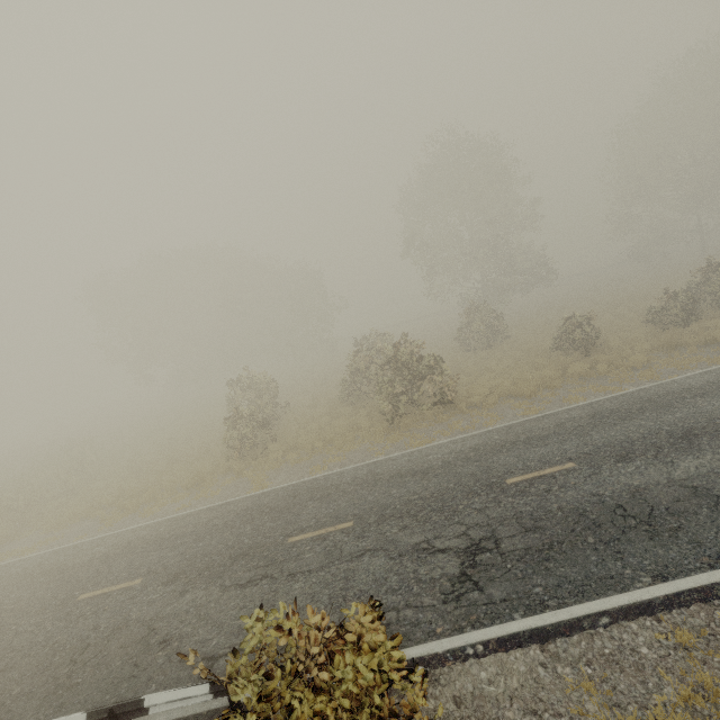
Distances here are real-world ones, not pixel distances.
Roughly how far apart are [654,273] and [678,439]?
3305cm

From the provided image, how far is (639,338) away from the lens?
1773cm

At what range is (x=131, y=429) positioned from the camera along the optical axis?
107ft

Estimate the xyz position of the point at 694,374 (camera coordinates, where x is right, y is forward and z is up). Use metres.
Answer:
(11.50, 12.37, -0.48)

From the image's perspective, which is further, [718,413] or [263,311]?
[263,311]

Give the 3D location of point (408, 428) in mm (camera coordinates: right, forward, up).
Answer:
(2071, 15234, -2880)

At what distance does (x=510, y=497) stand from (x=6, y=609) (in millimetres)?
14031

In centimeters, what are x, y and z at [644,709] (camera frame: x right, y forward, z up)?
(349, 442, -429)

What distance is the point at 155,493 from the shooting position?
1564cm

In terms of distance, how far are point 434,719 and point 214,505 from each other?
1051 centimetres

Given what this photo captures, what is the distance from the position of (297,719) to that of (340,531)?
576 cm

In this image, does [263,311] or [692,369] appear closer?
[692,369]

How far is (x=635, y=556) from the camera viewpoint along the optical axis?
6242mm

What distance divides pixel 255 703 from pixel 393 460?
9287mm

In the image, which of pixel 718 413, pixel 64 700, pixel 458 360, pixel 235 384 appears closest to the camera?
pixel 64 700

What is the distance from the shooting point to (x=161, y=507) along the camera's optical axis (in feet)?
47.8

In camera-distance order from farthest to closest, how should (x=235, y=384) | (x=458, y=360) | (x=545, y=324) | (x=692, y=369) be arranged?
1. (x=545, y=324)
2. (x=458, y=360)
3. (x=235, y=384)
4. (x=692, y=369)

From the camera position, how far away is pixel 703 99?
29.5 meters

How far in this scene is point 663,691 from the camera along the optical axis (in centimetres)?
454

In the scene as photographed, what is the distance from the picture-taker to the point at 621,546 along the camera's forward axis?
21.3ft

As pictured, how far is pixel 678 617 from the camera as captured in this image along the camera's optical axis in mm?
5273

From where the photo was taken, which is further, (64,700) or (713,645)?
(64,700)
